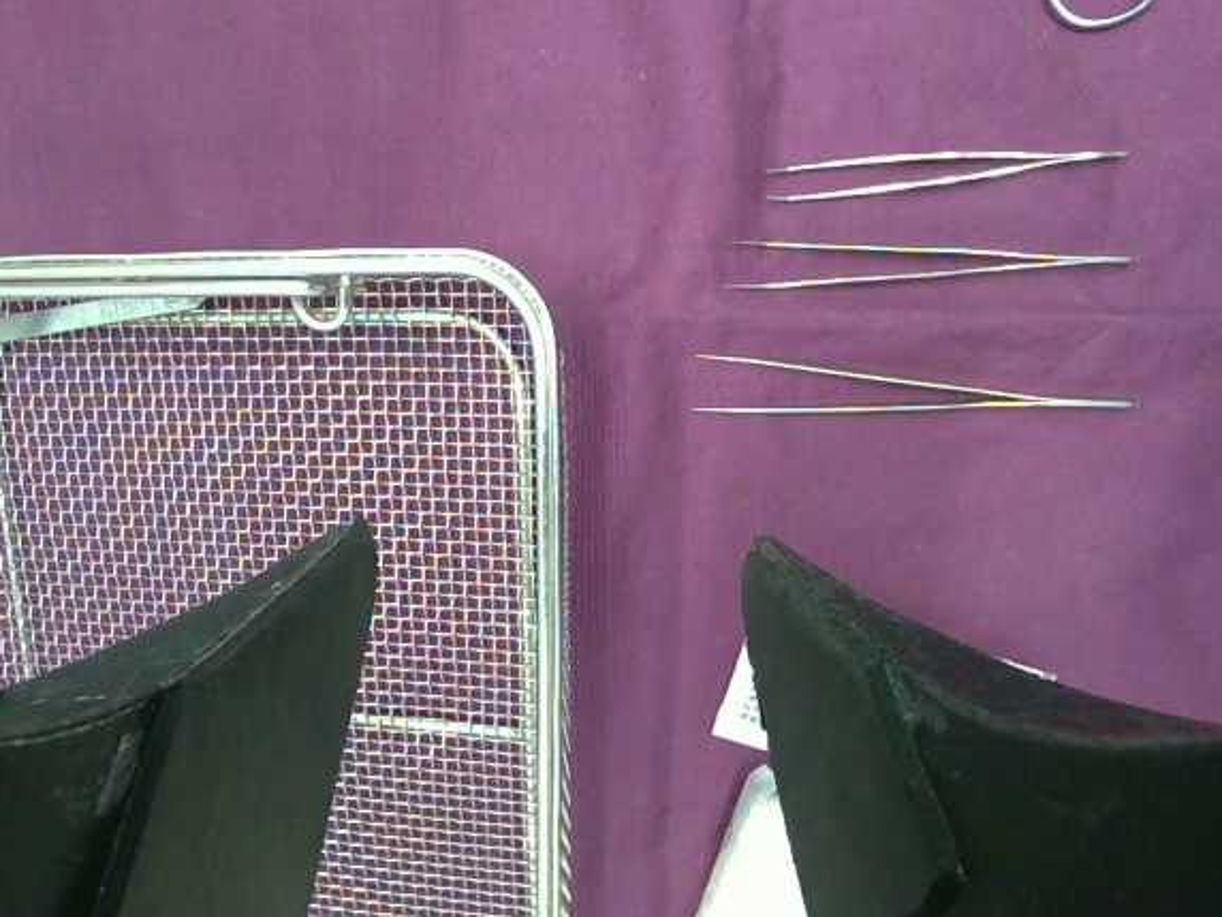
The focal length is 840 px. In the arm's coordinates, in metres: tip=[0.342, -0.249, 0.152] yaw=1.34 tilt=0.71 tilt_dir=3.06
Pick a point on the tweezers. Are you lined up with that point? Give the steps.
Tweezers: pixel (994, 398)
Where the gripper would land, going straight down: (614, 435)
Error right in the picture ≈ 0.119 m
Error up in the picture ≈ 0.015 m
Picture right, in the arm's axes = (cos(yaw), sin(yaw)) = (cos(1.34), sin(1.34)) = (0.229, 0.973)
Picture up, in the arm's axes = (-sin(yaw), cos(yaw)) = (-0.973, 0.229)
Move = error right × picture right + error up × picture up = 0.119 × (0.229, 0.973) + 0.015 × (-0.973, 0.229) = (0.013, 0.119) m
Target = tip + move = (0.342, -0.249) + (0.013, 0.119) = (0.355, -0.130) m
Length of the move = √(0.013² + 0.119²) = 0.120 m
Lined up (within 0.02 m)? 0.120 ≥ 0.02, so no
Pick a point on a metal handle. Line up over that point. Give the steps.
Metal handle: pixel (1060, 9)
Where the gripper would land, going straight down: (614, 435)
Error right in the picture ≈ 0.127 m
Error up in the picture ≈ 0.125 m
Picture right, in the arm's axes = (cos(yaw), sin(yaw)) = (cos(1.34), sin(1.34)) = (0.229, 0.973)
Picture up, in the arm's axes = (-sin(yaw), cos(yaw)) = (-0.973, 0.229)
Move = error right × picture right + error up × picture up = 0.127 × (0.229, 0.973) + 0.125 × (-0.973, 0.229) = (-0.093, 0.152) m
Target = tip + move = (0.342, -0.249) + (-0.093, 0.152) = (0.249, -0.097) m
Length of the move = √((-0.093)² + 0.152²) = 0.178 m
Lined up already (within 0.02 m)? 0.178 ≥ 0.02, so no
